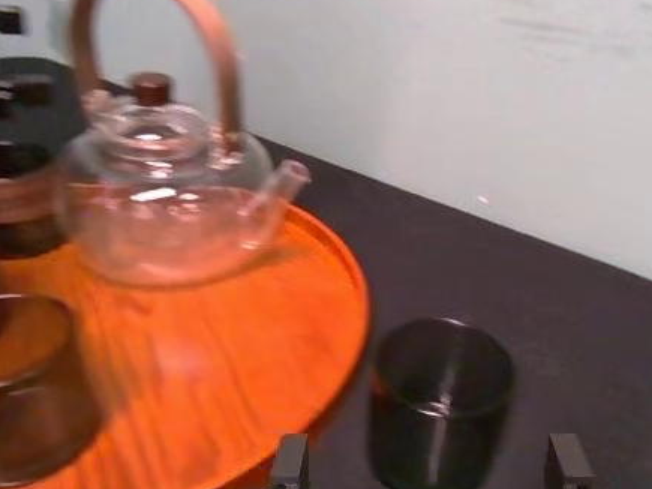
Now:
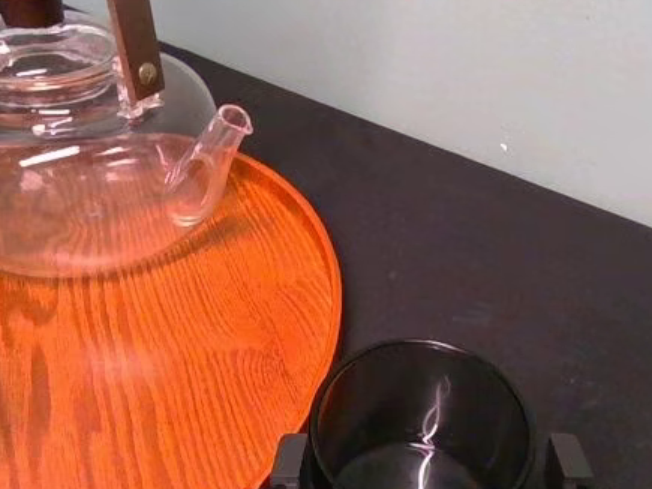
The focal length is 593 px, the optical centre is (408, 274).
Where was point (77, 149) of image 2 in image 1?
[174, 191]
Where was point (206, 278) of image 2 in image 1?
[262, 288]
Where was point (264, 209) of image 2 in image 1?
[302, 241]
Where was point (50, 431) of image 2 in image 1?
[161, 384]
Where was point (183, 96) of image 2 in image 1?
[251, 156]
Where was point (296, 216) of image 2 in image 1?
[325, 247]
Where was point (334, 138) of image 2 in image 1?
[350, 192]
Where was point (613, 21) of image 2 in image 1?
[562, 107]
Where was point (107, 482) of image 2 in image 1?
[206, 415]
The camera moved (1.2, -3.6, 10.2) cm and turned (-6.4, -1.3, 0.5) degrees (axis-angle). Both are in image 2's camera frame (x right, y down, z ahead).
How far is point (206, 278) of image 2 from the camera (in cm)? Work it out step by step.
Same point in image 1: (262, 288)
Lens distortion: small
Corrected for the turn = (262, 288) rotated by (6.4, 1.3, -0.5) degrees = (276, 223)
Disparity in x = 276 − 206 = 70 px
Pixels from centre = 276 − 408 = -132 px
Depth = (focal length × move right − pixels from centre × move ahead) ÷ disparity = (593 × 1.2 − (-132) × 10.2) ÷ 70 = (711.6 − (-1346.4)) ÷ 70 = 2058 ÷ 70 = 29.4 cm
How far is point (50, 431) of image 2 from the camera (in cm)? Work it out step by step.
Same point in image 1: (161, 384)
Lens distortion: small
Corrected for the turn = (161, 384) rotated by (6.4, 1.3, -0.5) degrees = (181, 318)
Disparity in x = 181 − 50 = 131 px
Pixels from centre = 181 − 408 = -227 px
Depth = (focal length × move right − pixels from centre × move ahead) ÷ disparity = (593 × 1.2 − (-227) × 10.2) ÷ 131 = (711.6 − (-2315.4)) ÷ 131 = 3027 ÷ 131 = 23.1 cm
